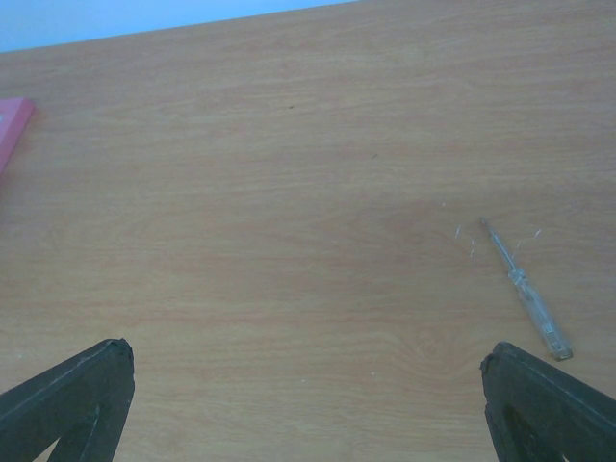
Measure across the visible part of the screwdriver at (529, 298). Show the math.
Actual span: about 12.9 cm
Edges: (482, 219), (566, 359)
Span in pixels = sqrt((566 - 482)^2 + (359 - 219)^2) = 163 px
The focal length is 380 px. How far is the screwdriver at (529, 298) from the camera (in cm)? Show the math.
Distance = focal length * actual span / span in pixels = 380 * 12.9 / 163 = 30.1 cm
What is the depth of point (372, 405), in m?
0.294
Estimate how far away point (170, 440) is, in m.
0.310
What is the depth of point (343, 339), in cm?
32.2
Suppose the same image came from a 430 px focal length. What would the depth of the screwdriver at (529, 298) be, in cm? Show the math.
Distance = focal length * actual span / span in pixels = 430 * 12.9 / 163 = 34.0 cm
